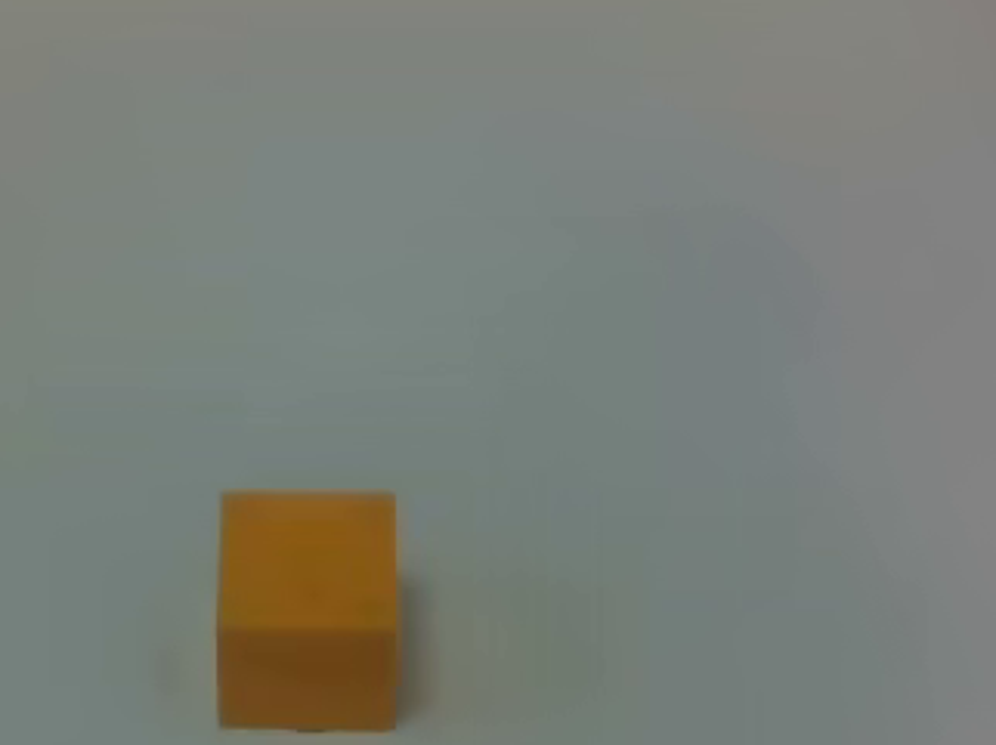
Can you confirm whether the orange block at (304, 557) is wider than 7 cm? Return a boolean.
False
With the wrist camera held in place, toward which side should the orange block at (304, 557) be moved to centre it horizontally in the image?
Right
